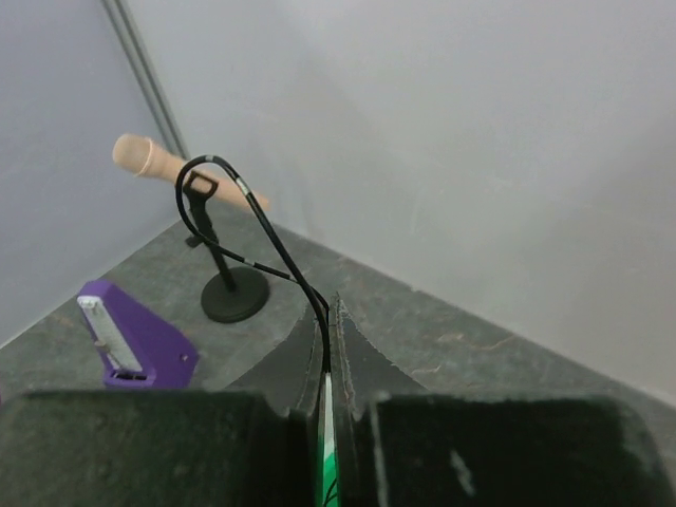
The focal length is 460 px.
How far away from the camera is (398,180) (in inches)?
24.10

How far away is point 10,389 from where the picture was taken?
2.271ft

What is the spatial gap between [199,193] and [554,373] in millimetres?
525

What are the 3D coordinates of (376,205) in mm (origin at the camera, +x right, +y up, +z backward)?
(56, 70, -670)

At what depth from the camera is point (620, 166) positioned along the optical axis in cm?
41.7

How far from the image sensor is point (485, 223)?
0.561 metres

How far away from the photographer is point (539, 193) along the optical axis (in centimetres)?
48.7

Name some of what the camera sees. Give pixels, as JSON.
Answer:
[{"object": "black cable", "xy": [246, 206]}]

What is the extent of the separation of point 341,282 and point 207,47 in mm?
426

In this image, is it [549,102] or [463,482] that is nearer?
[463,482]

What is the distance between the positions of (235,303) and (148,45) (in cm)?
48.9

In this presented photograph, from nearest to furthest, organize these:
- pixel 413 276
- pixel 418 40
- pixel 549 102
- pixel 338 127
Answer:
pixel 549 102 → pixel 418 40 → pixel 338 127 → pixel 413 276

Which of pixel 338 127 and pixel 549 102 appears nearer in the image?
pixel 549 102

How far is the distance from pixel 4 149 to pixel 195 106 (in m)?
0.315

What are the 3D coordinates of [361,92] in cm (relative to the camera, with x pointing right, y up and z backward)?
(2.9, 19.7, -55.9)

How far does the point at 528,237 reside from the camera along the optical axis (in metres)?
0.531

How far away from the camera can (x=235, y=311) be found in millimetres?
724

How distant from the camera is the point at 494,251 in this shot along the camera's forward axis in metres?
0.578
